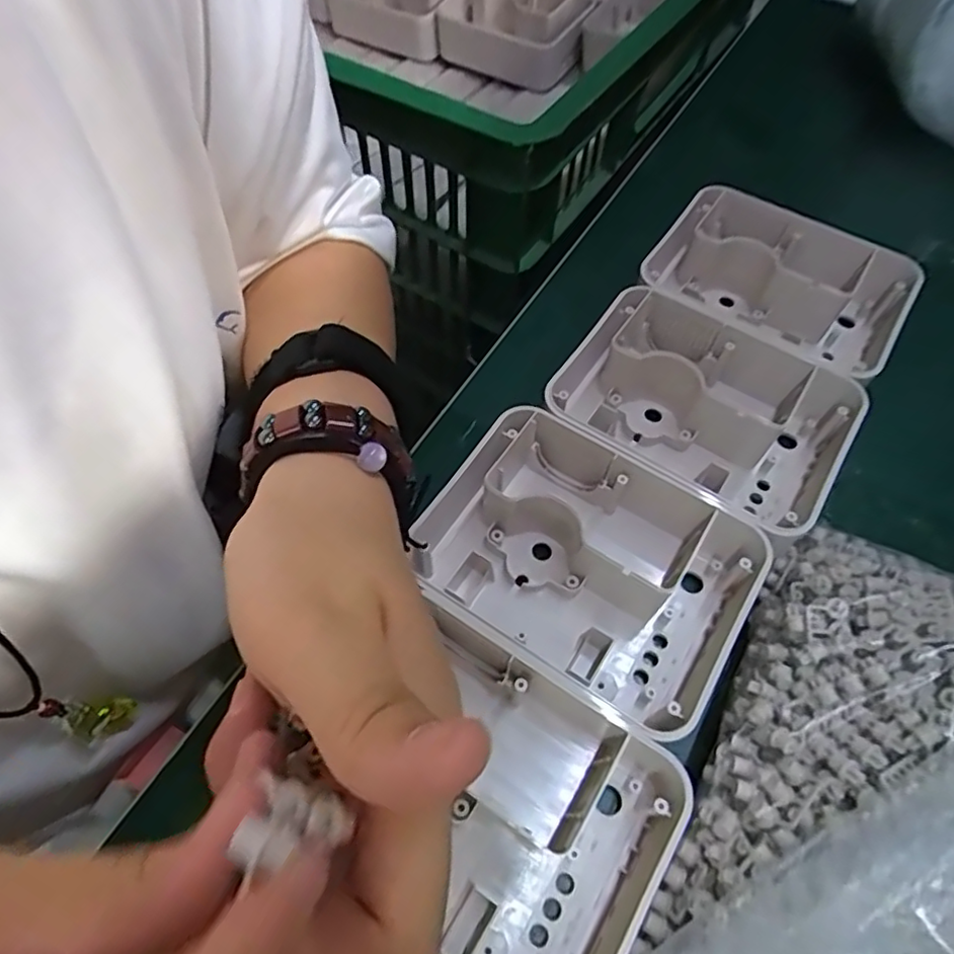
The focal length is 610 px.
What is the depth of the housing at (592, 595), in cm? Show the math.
Edge pixels: (458, 470), (729, 653)
Actual size ~ 14.2 cm
Size in the image = sqrt((729 - 458)**2 + (653 - 470)**2) = 327 px
Depth = focal length * actual size / size in the image = 610 * 14.2 / 327 = 26.5 cm
